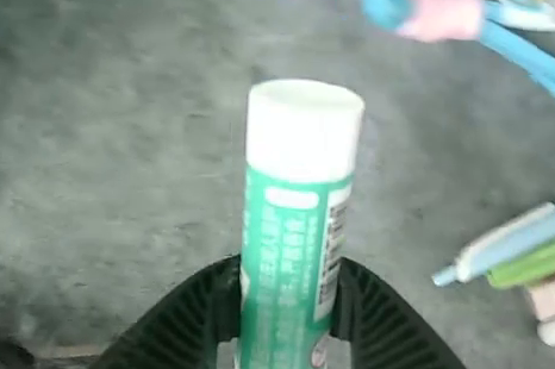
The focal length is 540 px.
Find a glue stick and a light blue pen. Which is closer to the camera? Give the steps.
Glue stick: at (304, 123), depth ≈ 9.8 cm
Light blue pen: at (507, 242), depth ≈ 23.0 cm
Depths: 9.8 < 23.0
Closer: glue stick
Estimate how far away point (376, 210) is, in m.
0.226
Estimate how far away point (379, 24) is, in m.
0.197
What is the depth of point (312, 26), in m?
0.200
